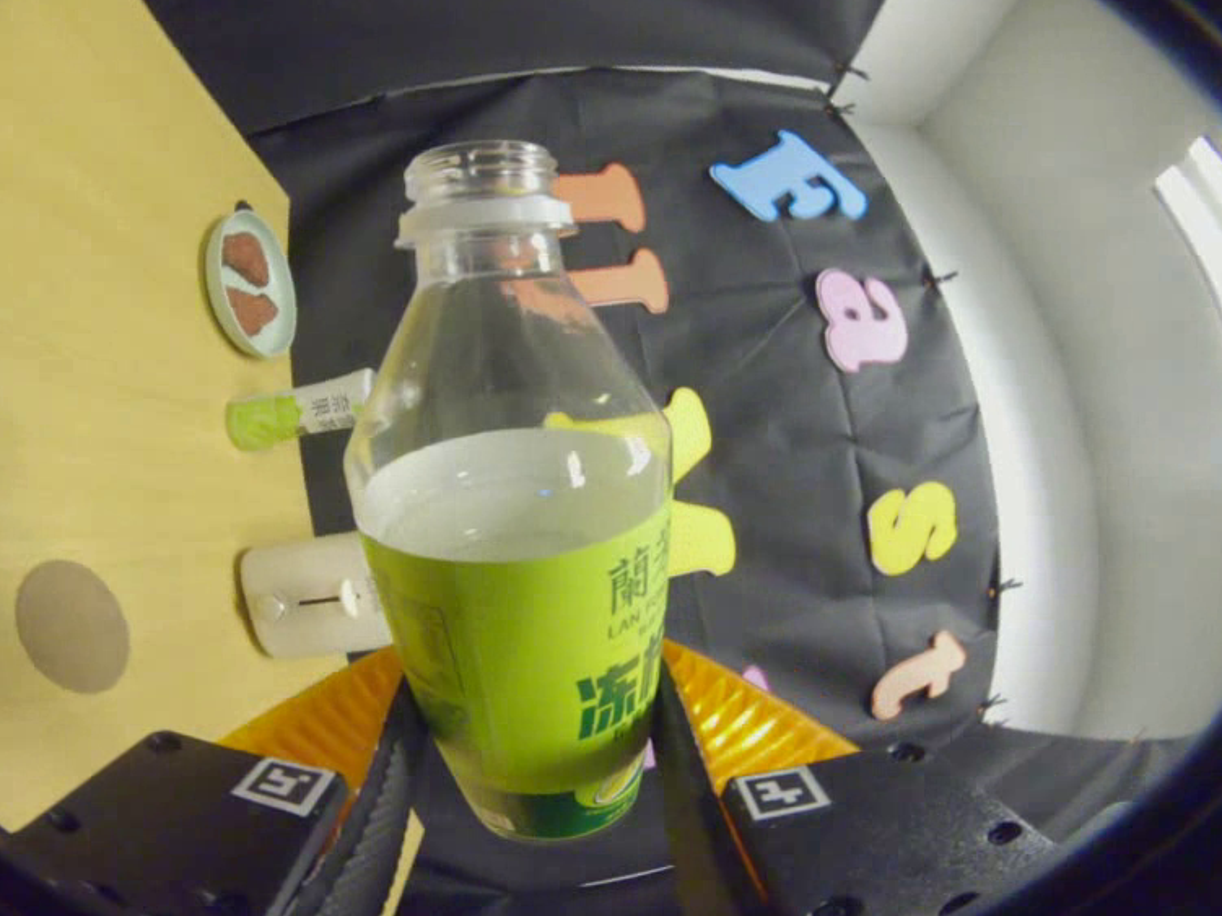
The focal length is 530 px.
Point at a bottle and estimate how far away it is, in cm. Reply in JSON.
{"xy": [508, 451], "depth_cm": 8.3}
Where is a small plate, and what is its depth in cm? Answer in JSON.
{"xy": [262, 345], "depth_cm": 58.1}
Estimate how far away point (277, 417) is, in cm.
51.3
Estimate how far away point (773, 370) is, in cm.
85.0
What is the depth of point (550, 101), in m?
0.848
